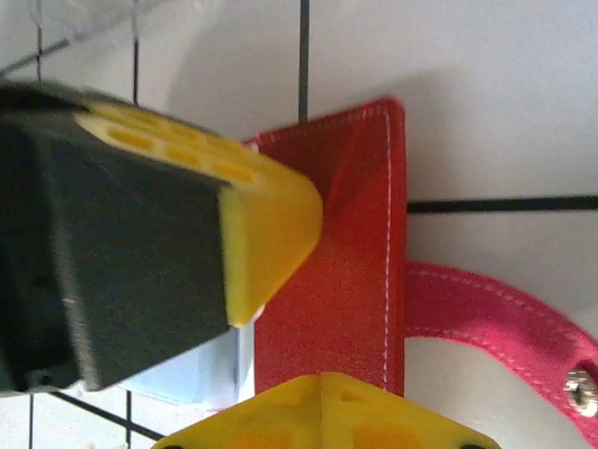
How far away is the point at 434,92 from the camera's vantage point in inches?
5.09

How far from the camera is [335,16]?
5.93 inches

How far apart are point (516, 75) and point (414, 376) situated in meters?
0.088

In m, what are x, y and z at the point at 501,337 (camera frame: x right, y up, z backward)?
(0.053, -0.030, -0.115)

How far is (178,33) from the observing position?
198mm

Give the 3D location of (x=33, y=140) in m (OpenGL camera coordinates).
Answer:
(-0.047, 0.015, -0.080)

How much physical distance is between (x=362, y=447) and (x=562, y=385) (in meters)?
0.067

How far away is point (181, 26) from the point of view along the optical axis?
197mm

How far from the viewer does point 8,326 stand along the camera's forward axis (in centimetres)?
9.6

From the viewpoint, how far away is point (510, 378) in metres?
0.113

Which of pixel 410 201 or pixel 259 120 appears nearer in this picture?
pixel 410 201

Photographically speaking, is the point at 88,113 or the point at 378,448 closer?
the point at 378,448

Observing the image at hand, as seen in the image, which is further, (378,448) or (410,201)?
(410,201)

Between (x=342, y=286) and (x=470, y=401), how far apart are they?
4.7cm

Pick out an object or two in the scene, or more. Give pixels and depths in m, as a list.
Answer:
- card holder [338, 265]: 0.124 m

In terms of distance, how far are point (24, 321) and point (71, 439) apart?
0.598ft

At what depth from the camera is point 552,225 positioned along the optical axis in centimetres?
11.0

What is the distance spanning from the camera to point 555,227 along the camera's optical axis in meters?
0.109
